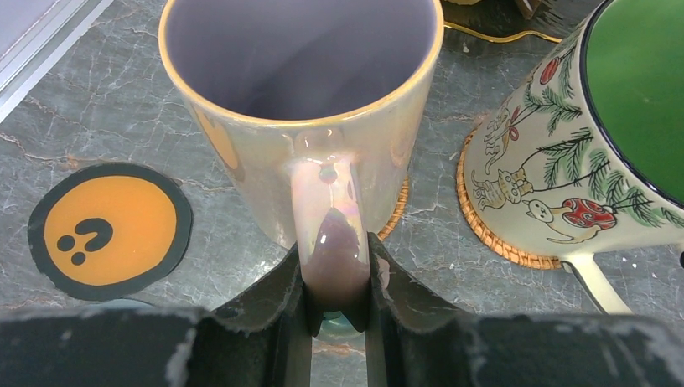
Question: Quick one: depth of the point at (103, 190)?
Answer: 0.219 meters

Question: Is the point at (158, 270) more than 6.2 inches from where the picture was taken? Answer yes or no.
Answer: yes

